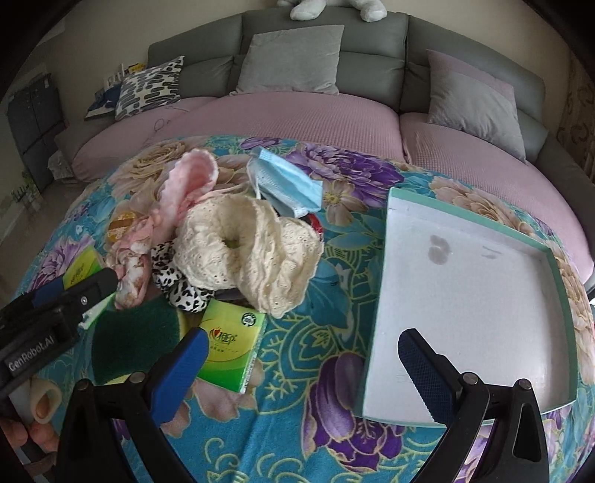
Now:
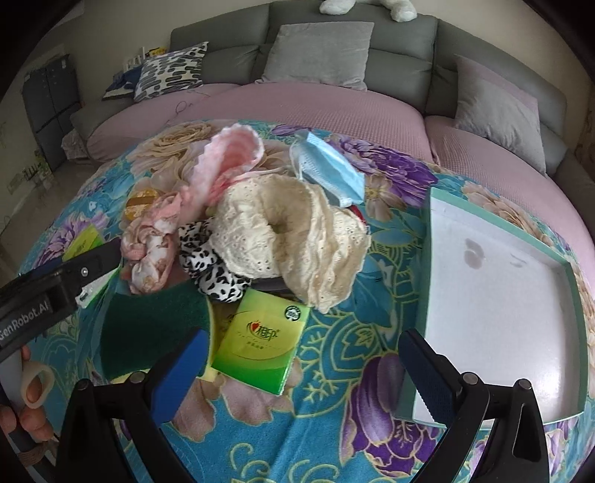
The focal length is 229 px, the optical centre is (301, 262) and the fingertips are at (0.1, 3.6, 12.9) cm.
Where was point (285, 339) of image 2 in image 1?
[242, 342]
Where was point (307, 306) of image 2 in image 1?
[260, 312]
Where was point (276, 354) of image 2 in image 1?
[234, 356]
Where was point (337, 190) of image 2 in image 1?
[292, 200]
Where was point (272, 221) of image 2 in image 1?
[228, 237]
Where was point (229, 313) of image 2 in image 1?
[198, 321]
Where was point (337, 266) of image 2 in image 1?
[293, 273]
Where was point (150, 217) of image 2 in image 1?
[127, 240]
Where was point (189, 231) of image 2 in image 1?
[159, 251]
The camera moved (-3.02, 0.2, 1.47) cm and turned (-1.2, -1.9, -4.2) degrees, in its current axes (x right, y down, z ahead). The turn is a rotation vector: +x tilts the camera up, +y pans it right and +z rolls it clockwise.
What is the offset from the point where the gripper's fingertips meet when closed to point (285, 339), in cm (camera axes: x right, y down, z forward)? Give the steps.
Same point in image 1: (242, 342)
Lens distortion: too large to triangulate
Depth ≈ 13.8 cm
Right of the camera ≈ -1.0 cm
Down from the camera ≈ 4.8 cm
Offset = (right, down, depth) − fingertips = (-1.0, 4.8, 13.8) − (0.1, 3.6, 12.9) = (-1.1, 1.2, 0.9) cm
Is that point where the fingertips would close? maybe
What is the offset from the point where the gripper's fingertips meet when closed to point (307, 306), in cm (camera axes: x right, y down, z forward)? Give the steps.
Same point in image 1: (260, 312)
Lens distortion: small
Without the rotation = (260, 312) rotated by (1.2, 1.9, 4.2) degrees = (265, 304)
Shift in x = 265 − 307 = -42 px
Pixels from centre = 265 − 301 = -36 px
Depth = (focal length × move right − pixels from centre × move ahead) / shift = (229 × (-3.02) − (-36) × 1.47) / (-42) = (-691.58 − (-52.92)) / (-42) = -638.66 / (-42) = 15.2 cm
Right of the camera = (x − centre x) × depth / focal length = (307 − 301) × 15.2 / 229 = 0.4 cm
Down from the camera = (y − centre y) × depth / focal length = (306 − 262) × 15.2 / 229 = 2.9 cm
Offset = (right, down, depth) − fingertips = (0.4, 2.9, 15.2) − (0.1, 3.6, 12.9) = (0.3, -0.7, 2.3) cm
Is that point where the fingertips would close? no
